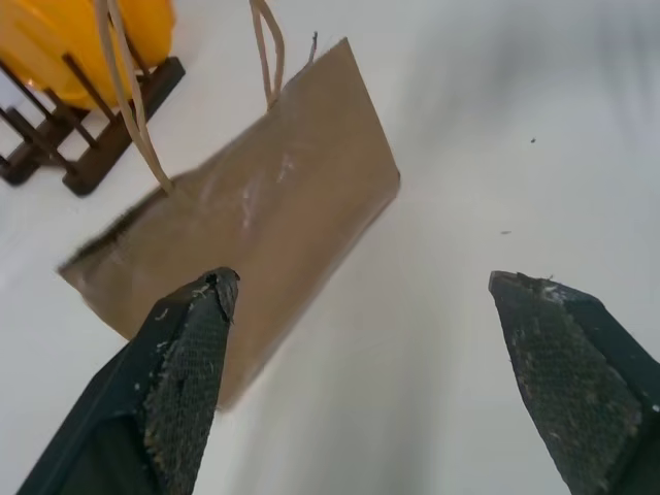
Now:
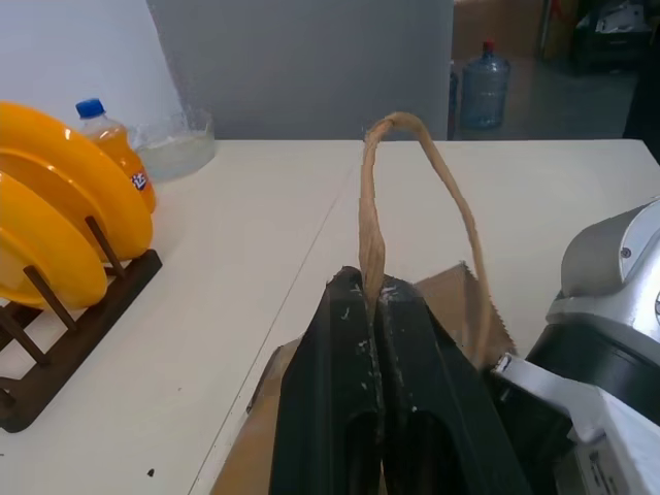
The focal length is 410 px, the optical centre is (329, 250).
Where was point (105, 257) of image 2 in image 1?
[133, 60]
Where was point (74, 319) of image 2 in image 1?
[114, 113]
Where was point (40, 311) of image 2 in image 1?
[86, 115]
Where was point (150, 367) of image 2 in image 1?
[179, 151]
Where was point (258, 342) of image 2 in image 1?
hidden
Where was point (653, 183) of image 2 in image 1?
out of view
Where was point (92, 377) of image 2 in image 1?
[134, 160]
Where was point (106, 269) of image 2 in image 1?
[136, 75]
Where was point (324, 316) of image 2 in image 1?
on the gripper
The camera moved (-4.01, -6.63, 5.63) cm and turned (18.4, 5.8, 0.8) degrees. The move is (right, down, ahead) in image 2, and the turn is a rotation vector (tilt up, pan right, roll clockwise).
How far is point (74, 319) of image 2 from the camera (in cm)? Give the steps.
Same point in image 1: (114, 113)
Lens distortion: small
Without the rotation = (114, 113) rotated by (-18.4, -5.8, -0.8) degrees = (70, 249)
Parallax in y = 249 - 319 = -70 px
Pixels from centre = 249 - 250 = -1 px
Depth = (focal length * move down - pixels from centre * move ahead) / parallax = (410 * (-6.63) - (-1) * 5.63) / (-70) = (-2718.3 - (-5.63)) / (-70) = -2712.67 / (-70) = 38.8 cm
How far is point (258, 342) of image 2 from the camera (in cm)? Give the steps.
Same point in image 1: hidden, so can't triangulate
Estimated depth: about 35.2 cm
